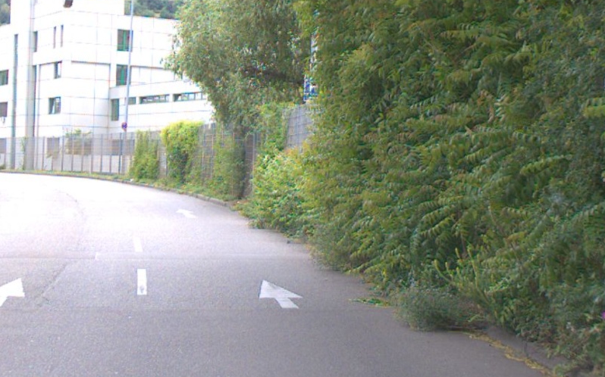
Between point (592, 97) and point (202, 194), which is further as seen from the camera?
point (202, 194)

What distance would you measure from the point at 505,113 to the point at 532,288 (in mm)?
1313

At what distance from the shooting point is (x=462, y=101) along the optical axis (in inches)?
462

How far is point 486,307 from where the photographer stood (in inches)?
412

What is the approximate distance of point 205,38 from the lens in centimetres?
3571

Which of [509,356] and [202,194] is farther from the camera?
[202,194]

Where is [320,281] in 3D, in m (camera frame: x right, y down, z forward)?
(0.22, 1.15, 15.81)

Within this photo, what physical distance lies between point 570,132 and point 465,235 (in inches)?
133

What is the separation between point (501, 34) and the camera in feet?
35.3

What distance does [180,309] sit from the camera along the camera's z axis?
13.1m

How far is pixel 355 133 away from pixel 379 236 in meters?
2.06

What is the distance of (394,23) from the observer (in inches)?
510

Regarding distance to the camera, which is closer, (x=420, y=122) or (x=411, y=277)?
(x=420, y=122)

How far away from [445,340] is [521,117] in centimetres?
223

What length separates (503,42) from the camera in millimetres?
10524

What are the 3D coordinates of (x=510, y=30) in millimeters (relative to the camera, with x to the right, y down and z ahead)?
(1825, -1324, 10771)

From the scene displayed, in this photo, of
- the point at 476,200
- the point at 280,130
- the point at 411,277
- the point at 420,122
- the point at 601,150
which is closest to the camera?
the point at 601,150

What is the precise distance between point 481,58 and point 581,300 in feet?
12.1

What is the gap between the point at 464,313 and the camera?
1119 centimetres

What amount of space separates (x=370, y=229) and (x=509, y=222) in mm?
3288

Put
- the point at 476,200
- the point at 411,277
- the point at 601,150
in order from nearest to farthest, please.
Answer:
the point at 601,150 < the point at 476,200 < the point at 411,277

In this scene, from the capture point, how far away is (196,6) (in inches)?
1449

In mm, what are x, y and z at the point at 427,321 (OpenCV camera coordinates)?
(1139, 1160, 11309)
